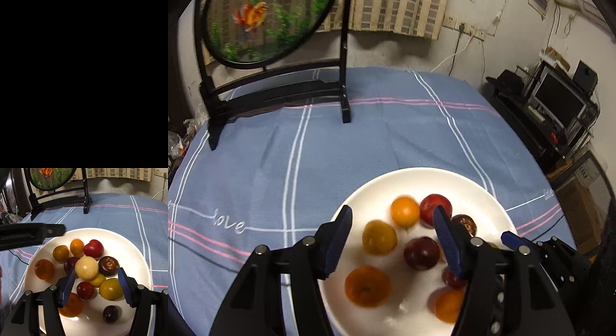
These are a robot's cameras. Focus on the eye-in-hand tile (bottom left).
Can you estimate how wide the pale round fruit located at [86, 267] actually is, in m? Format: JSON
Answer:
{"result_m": 0.04}
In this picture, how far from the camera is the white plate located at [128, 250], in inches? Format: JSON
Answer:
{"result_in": 7}
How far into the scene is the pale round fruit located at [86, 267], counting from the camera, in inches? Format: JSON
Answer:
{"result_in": 6}
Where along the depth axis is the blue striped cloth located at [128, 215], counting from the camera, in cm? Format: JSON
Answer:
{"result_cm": 31}
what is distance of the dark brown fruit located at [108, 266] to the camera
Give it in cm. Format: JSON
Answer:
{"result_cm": 16}
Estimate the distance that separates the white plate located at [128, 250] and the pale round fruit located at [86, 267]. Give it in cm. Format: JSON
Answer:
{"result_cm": 10}
